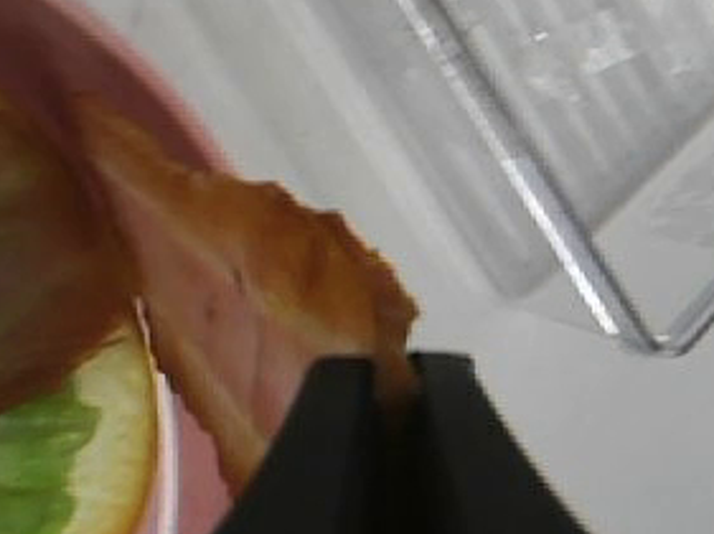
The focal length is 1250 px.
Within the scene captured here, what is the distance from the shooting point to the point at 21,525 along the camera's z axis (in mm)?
212

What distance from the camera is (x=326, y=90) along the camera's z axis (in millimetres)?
276

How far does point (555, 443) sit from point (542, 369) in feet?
0.060

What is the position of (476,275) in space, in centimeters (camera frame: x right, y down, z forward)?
(2.8, 0.2, 29.9)

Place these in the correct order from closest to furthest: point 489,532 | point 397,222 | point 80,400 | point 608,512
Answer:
point 489,532 < point 80,400 < point 397,222 < point 608,512

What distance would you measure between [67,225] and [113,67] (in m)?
0.029

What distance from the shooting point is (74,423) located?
215 mm

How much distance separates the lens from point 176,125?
222 mm

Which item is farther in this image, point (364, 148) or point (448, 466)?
point (364, 148)

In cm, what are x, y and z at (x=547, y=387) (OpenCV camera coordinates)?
(4.6, 2.9, 31.0)

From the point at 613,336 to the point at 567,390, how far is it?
0.187ft

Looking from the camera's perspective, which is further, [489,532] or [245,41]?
[245,41]

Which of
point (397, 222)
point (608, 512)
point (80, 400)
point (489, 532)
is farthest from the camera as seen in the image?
point (608, 512)

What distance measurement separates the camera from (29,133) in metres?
0.216

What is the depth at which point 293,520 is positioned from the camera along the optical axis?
0.090 meters

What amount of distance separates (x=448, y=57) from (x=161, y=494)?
0.098 metres

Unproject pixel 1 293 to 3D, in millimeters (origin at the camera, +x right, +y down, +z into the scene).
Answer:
(-57, 4, 206)

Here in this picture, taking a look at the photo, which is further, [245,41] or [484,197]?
[484,197]

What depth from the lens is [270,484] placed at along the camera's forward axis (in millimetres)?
94

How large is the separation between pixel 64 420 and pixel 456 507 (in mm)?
135

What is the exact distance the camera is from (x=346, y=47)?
10.94 inches

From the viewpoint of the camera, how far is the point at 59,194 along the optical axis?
214 mm

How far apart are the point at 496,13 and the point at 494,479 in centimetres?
21.9
